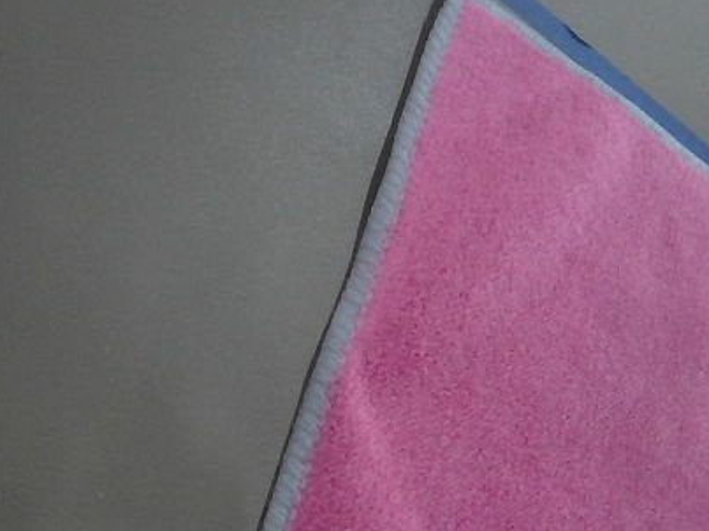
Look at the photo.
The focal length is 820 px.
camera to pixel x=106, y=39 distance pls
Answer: 20.4 cm
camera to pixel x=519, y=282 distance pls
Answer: 26.6 cm
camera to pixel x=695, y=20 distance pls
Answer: 34.5 cm
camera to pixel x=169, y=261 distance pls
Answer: 20.4 cm
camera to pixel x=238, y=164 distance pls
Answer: 22.0 cm
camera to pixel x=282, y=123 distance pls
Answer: 22.9 cm
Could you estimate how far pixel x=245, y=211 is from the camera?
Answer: 21.8 cm
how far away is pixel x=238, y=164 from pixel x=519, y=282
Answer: 10.1 cm
